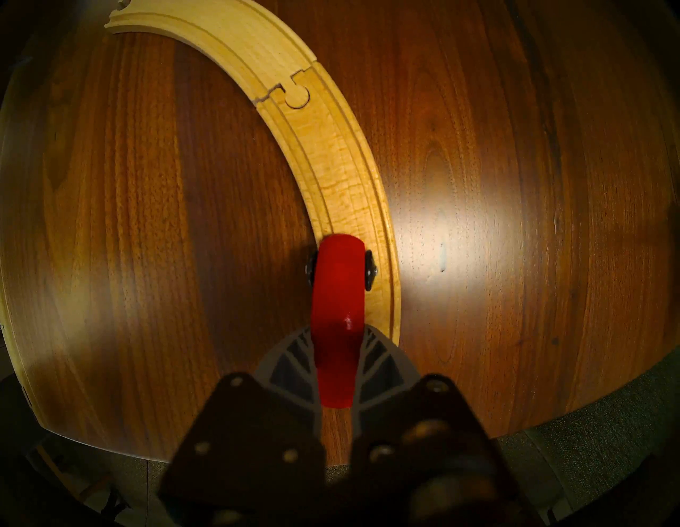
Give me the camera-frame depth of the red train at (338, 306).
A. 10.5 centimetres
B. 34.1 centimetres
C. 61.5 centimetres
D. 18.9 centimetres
A.
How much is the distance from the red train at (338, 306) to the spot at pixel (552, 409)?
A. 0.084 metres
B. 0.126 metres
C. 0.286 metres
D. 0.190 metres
D.
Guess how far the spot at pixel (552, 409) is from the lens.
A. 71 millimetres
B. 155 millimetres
B.
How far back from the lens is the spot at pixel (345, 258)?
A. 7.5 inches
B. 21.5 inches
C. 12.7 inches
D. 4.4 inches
D.
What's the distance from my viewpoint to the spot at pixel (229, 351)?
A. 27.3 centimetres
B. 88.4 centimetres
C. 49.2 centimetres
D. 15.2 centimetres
D.
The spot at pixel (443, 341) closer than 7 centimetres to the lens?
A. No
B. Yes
A.
